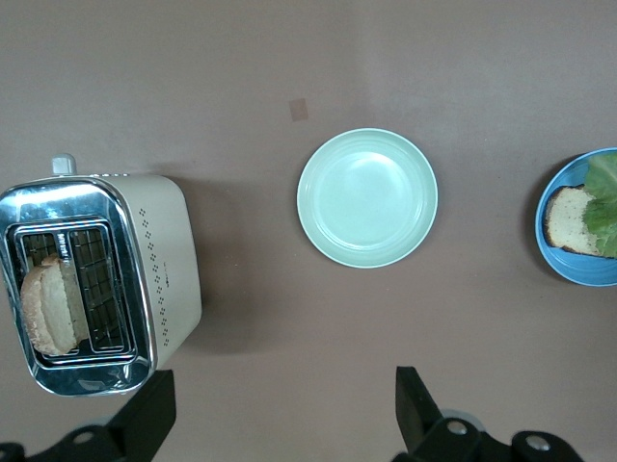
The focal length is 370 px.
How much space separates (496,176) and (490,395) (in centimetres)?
34.9

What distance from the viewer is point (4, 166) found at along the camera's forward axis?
0.563 meters

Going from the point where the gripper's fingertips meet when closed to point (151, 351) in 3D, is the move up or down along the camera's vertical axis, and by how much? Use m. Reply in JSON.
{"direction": "down", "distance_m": 0.069}

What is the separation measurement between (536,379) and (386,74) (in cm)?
52.8

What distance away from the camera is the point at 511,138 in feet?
1.744

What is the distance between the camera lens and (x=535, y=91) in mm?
520

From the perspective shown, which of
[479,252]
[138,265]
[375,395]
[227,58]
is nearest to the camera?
[138,265]

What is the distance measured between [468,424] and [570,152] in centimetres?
56.6

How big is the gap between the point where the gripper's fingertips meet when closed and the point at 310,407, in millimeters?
501

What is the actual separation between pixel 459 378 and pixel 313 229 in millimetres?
338

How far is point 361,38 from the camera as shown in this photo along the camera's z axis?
51.6 cm

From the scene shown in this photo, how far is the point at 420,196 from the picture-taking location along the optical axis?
53.7 centimetres

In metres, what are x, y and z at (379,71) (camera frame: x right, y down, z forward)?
(0.095, -0.230, 0.523)

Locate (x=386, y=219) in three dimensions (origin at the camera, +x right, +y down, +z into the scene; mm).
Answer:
(109, -22, 550)

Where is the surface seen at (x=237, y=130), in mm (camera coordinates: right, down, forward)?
(-108, -153, 543)

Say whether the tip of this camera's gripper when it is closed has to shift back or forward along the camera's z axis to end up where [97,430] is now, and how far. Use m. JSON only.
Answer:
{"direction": "back", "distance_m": 0.057}

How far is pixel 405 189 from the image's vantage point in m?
0.540

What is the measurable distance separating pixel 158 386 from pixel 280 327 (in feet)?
1.528

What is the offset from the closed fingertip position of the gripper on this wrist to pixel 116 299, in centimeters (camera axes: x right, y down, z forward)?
(-20.3, 0.8, 24.1)

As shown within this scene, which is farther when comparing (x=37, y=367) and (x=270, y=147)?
(x=270, y=147)

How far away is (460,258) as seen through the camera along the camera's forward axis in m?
0.563

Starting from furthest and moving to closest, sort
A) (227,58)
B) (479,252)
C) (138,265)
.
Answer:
1. (479,252)
2. (227,58)
3. (138,265)

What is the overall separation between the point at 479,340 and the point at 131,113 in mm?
631

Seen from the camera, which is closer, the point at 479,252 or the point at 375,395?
the point at 479,252

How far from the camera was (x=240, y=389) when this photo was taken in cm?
61.2

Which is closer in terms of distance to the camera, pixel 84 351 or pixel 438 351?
pixel 84 351

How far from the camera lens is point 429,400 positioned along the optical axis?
0.396ft
